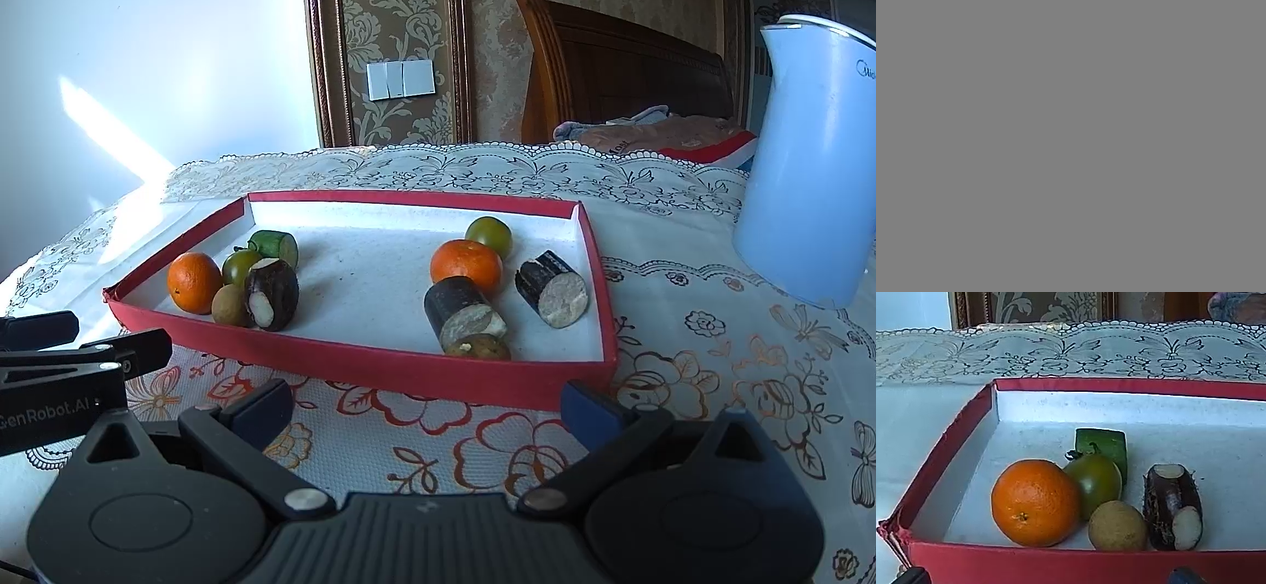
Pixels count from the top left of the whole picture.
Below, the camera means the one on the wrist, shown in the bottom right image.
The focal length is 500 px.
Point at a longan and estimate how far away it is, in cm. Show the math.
Location: (1117, 526)
Opposite edges: (1087, 526), (1147, 526)
Apparent size = 1147 - 1087 = 60 px
True size: about 2.8 cm
Depth = focal length * true size / apparent size = 500 * 2.8 / 60 = 23.3 cm
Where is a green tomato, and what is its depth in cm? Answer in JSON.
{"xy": [1094, 476], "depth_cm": 25.5}
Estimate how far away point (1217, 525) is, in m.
0.26
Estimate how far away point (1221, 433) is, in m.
0.35
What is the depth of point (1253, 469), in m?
0.30
